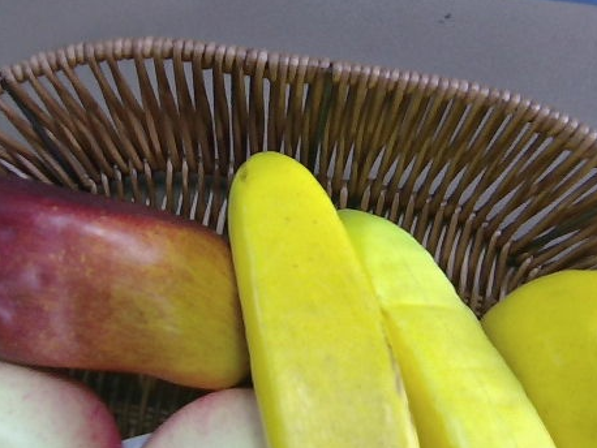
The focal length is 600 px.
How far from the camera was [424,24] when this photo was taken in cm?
24.2

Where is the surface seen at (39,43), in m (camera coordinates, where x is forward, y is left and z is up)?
(0.241, 0.104, 0.073)

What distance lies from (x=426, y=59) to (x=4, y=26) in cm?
17.0

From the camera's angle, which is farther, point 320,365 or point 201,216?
point 201,216

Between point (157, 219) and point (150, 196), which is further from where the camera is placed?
point (150, 196)

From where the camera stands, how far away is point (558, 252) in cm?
22.4

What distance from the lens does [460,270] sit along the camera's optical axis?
233 mm

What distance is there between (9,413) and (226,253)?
0.080 m

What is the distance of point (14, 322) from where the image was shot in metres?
0.178

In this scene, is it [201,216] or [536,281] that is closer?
[536,281]

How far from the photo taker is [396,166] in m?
0.221

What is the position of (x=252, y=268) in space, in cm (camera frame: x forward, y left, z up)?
(16.6, 1.3, -1.2)

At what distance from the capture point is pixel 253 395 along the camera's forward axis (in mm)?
189

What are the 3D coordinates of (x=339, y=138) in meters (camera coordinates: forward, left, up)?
(0.215, -0.014, 0.030)

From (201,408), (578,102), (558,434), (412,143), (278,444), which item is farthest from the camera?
(578,102)

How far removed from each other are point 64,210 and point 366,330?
0.098 meters

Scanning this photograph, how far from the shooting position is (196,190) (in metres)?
0.233

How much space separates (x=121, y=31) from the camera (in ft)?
0.791

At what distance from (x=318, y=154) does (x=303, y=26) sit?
0.057m

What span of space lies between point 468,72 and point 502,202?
0.180 ft

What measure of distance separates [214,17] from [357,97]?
0.260ft

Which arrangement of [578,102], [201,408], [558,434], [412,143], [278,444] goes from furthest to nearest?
[578,102]
[412,143]
[201,408]
[558,434]
[278,444]

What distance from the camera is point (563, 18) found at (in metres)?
0.242
